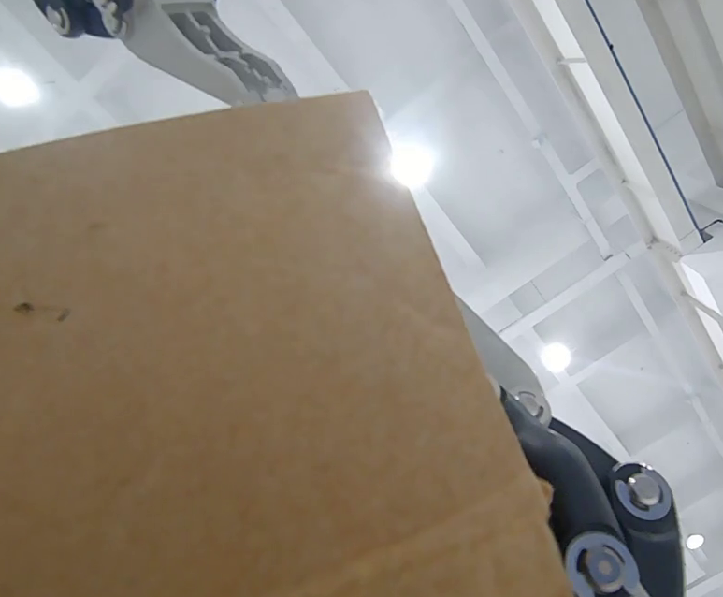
Can you tell me whether the surface at (255, 0) or the surface at (187, 10) is closer to the camera? Format: JSON
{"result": "surface at (187, 10)"}
Does the surface at (162, 85) fall at a range of less than 3 m from the camera? Format: JSON
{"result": false}
What is the depth separation between the surface at (623, 146) and the surface at (65, 112), the farther of the two in meters? Roughly is fine. Format: JSON
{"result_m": 0.9}
Depth to the surface at (514, 85), please. In meters, please. Roughly is fine. Format: JSON
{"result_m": 4.4}
Taking 8 m as the threshold, is the surface at (520, 1) beyond it from the camera? Format: JSON
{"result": false}
